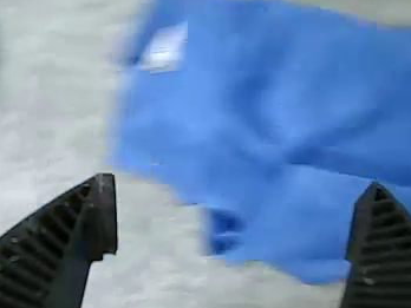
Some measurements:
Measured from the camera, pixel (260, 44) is 26.9 cm away.
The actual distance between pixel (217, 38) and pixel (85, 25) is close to 6.6 cm.
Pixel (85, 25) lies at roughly 25.9 cm from the camera.
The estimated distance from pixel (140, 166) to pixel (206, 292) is 7.6 cm.
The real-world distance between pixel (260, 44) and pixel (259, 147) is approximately 5.2 cm.
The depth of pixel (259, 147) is 28.2 cm.
